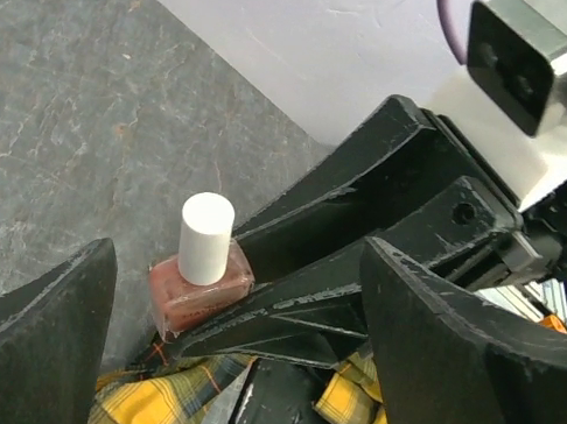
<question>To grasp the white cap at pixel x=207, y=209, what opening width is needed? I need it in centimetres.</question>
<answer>Approximately 1.4 cm.</answer>
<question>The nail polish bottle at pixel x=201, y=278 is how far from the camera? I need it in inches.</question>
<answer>Roughly 6.5 in from the viewpoint.</answer>
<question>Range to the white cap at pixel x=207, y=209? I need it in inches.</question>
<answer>Approximately 5.9 in.</answer>
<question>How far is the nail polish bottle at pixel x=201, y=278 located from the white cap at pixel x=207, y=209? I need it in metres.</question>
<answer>It comes to 0.028 m.</answer>
